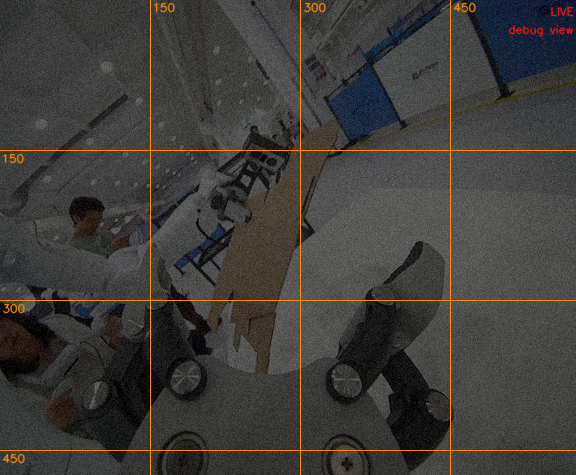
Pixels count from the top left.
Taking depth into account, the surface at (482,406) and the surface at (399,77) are 146in apart.
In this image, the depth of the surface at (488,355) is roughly 8in.
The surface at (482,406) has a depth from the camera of 7in.
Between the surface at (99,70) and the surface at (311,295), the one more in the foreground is the surface at (311,295).
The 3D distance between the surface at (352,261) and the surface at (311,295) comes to 5in.
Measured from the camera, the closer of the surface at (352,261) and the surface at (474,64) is the surface at (352,261).
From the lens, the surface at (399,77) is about 108in away.
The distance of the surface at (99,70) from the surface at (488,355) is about 187in.
